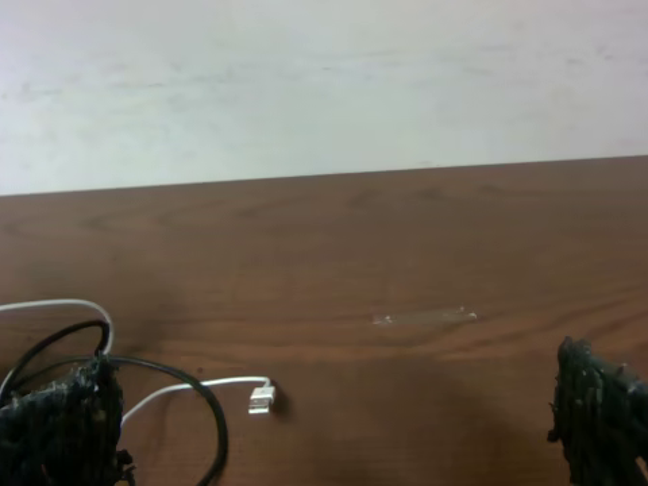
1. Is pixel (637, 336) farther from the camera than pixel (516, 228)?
No.
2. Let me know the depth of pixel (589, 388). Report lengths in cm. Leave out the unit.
8
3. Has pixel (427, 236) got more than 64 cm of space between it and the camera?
No.
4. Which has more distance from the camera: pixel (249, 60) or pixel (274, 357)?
pixel (249, 60)
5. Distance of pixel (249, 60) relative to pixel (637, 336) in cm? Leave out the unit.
50
